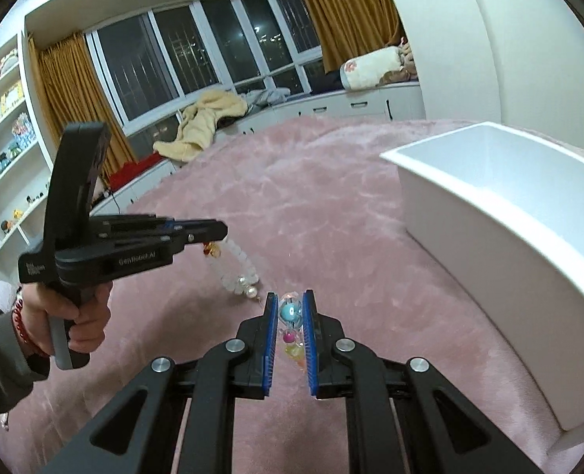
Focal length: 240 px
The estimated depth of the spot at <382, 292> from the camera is 20 centimeters.
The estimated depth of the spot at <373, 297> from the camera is 20 centimeters.
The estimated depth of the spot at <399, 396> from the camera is 6 centimeters.
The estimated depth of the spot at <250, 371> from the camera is 7 centimeters.
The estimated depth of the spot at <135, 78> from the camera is 154 centimeters.
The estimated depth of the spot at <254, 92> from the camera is 201 centimeters.
